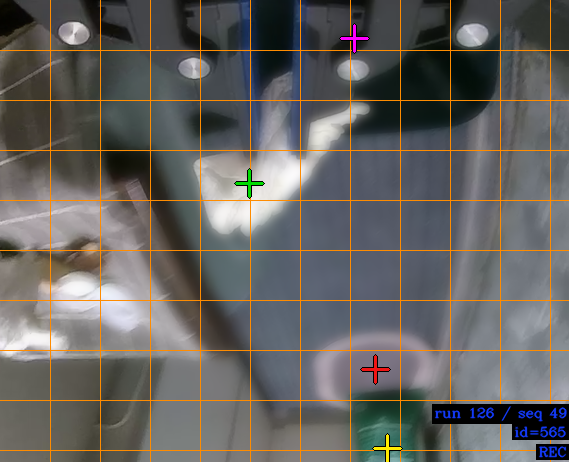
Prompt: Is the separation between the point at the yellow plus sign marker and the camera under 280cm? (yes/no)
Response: yes

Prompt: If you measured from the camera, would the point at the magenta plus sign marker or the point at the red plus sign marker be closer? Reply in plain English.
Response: Looking at the point at the magenta plus sign marker and the point at the red plus sign marker, the camera sits closer to the point at the magenta plus sign marker.

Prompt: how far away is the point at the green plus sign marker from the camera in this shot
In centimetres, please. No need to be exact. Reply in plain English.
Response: The depth of the point at the green plus sign marker is 13cm.

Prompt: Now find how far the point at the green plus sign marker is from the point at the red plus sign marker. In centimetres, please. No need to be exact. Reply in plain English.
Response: Going straight from the point at the red plus sign marker to the point at the green plus sign marker covers 118cm.

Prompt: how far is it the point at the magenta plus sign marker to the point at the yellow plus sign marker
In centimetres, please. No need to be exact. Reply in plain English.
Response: The segment joining the point at the magenta plus sign marker and the point at the yellow plus sign marker has a length of 137cm.

